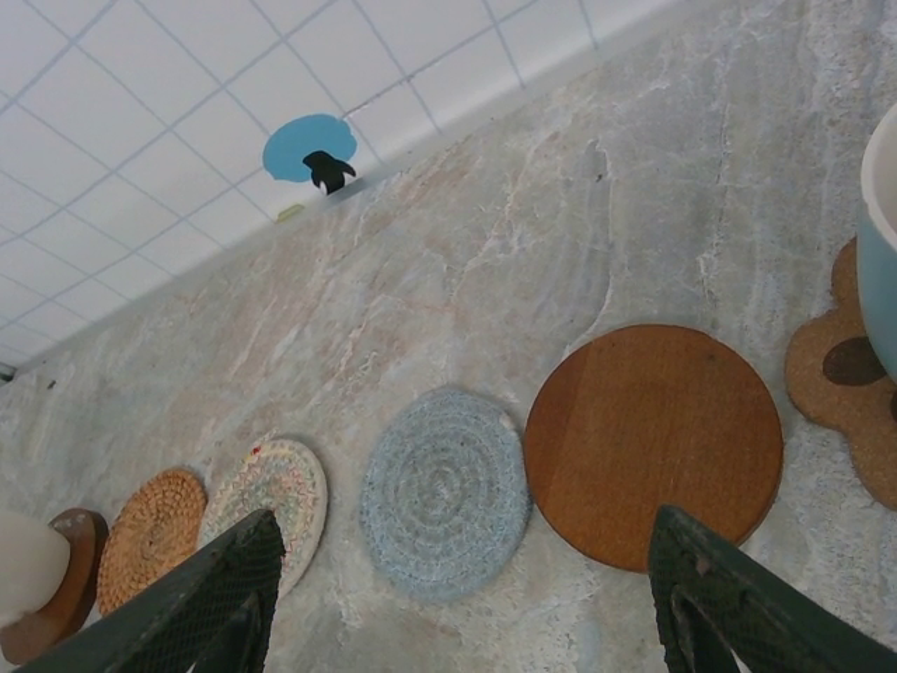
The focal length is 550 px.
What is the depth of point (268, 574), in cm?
8.9
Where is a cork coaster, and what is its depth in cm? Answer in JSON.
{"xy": [154, 533], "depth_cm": 38.6}
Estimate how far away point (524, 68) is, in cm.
42.6
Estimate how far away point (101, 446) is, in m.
0.487
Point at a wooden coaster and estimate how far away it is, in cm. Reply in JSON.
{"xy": [655, 417], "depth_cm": 23.8}
